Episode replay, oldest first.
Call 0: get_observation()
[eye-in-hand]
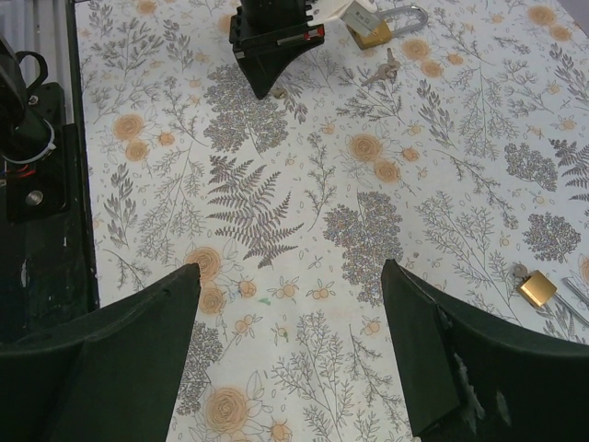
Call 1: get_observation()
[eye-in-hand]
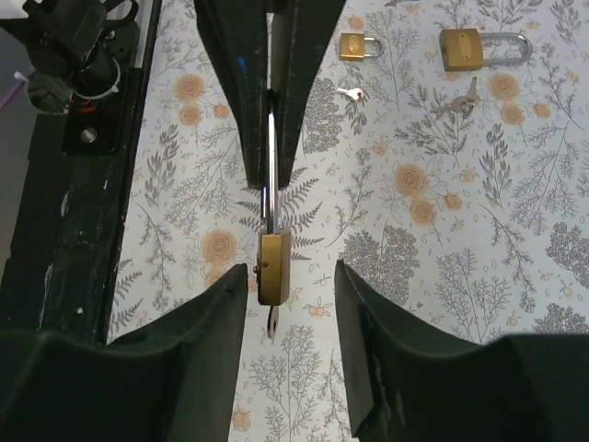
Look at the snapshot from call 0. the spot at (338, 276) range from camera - 0.385 meters.
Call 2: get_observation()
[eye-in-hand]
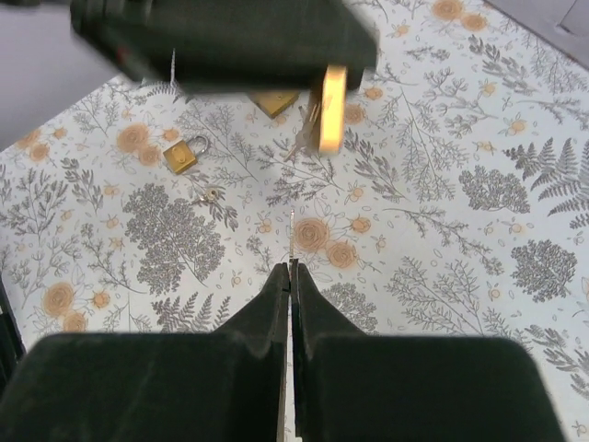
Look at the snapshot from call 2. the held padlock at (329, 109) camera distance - 0.125 meters.
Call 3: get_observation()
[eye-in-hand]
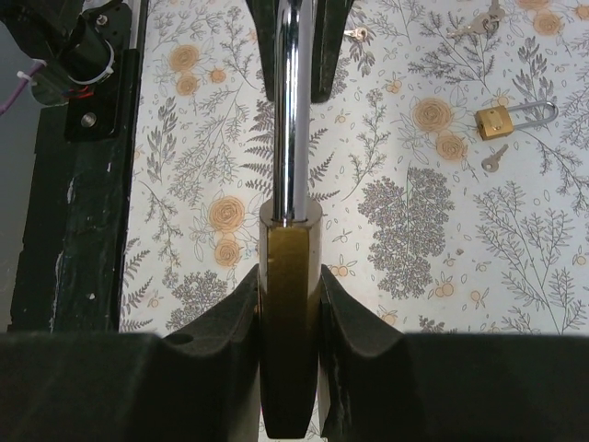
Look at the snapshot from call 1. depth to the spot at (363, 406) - 0.083 meters.
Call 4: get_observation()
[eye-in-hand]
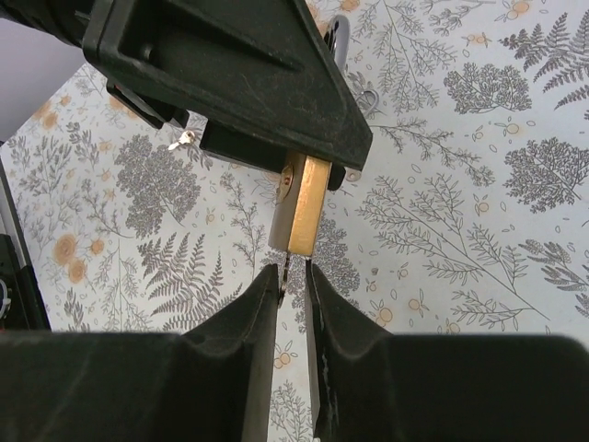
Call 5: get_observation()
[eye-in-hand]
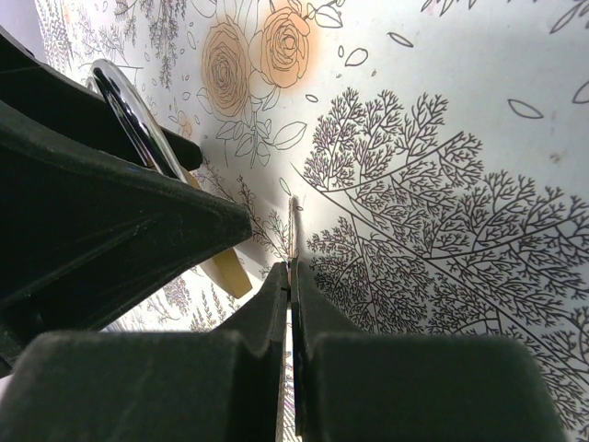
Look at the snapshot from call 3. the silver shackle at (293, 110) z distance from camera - 0.081 meters.
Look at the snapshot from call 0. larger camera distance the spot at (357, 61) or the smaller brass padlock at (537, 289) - The spot at (357, 61).
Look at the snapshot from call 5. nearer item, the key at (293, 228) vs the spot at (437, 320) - The spot at (437, 320).
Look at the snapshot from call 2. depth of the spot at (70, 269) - 0.429 meters.
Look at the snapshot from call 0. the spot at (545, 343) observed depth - 0.070 meters.
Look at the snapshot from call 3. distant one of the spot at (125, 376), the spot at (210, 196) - The spot at (210, 196).
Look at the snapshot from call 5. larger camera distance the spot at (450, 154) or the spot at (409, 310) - The spot at (409, 310).
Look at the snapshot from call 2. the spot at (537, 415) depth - 0.030 meters.
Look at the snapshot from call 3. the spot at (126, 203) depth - 0.408 meters.
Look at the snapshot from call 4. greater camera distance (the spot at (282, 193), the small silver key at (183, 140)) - The small silver key at (183, 140).
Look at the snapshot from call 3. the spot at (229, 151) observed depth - 0.400 meters.
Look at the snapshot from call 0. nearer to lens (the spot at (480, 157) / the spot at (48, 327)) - The spot at (48, 327).
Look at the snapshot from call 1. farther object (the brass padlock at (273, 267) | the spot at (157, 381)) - The brass padlock at (273, 267).
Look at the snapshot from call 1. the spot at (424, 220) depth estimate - 0.417 meters.
